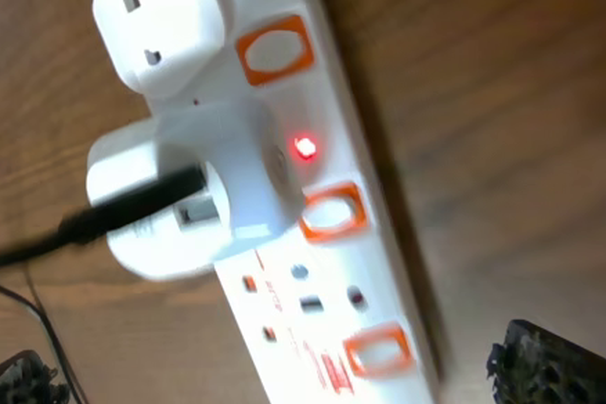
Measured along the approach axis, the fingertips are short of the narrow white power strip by 76 mm.
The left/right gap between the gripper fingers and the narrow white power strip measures 13 mm to the left.
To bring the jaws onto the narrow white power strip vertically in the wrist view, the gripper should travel 62 mm up.
